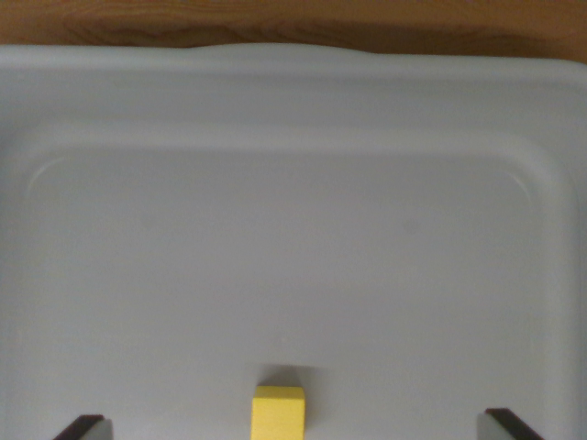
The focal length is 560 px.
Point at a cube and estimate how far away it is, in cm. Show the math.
Location: (278, 405)
Edge pixels: (252, 412), (303, 414)
Size in pixels = sqrt((303 - 252)^2 + (414 - 412)^2) = 51 px
True size: about 4.3 cm
Distance from the camera = focal length * true size / size in pixels = 560 * 4.3 / 51 = 47.2 cm
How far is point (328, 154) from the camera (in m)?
0.530
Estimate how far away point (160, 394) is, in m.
0.514
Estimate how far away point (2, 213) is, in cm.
51.9
